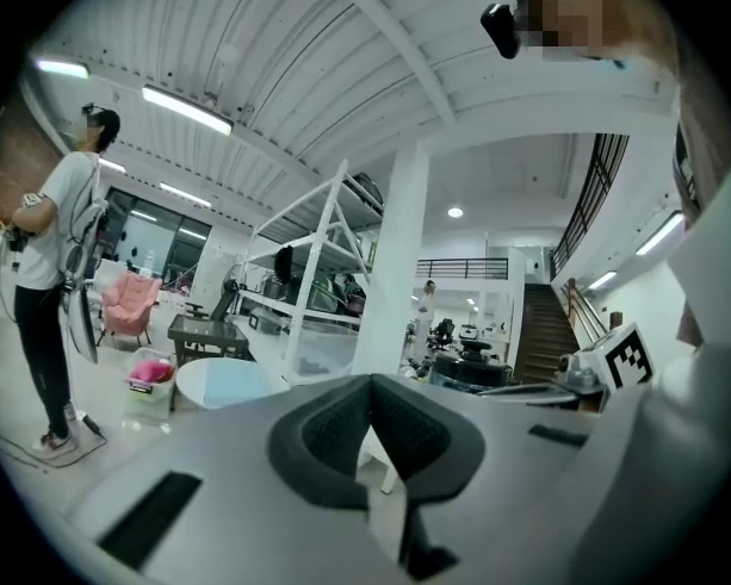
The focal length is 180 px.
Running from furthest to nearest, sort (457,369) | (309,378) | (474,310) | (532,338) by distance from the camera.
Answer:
1. (474,310)
2. (532,338)
3. (309,378)
4. (457,369)

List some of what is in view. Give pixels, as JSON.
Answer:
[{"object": "staircase", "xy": [540, 331]}]

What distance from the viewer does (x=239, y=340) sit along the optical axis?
4.088 feet

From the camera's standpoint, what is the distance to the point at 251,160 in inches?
81.00

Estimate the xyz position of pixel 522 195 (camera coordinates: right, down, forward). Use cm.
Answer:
(474.8, -288.9, 392.3)

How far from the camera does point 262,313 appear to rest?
1.715m

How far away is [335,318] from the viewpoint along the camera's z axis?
1132 millimetres

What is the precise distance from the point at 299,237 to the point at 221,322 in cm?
135.2

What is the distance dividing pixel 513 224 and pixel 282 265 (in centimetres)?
764.9

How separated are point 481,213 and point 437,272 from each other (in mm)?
2831

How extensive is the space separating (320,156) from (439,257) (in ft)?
20.710

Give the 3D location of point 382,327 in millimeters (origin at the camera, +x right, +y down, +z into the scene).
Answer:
(103, 215, 1096)

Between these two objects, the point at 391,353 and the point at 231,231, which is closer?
the point at 391,353

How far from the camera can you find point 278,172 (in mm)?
2335

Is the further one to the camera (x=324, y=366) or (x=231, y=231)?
(x=231, y=231)

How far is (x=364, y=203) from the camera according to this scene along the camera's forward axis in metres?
1.232

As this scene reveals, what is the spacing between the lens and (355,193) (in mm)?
1201

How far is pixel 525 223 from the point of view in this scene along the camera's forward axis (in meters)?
4.937
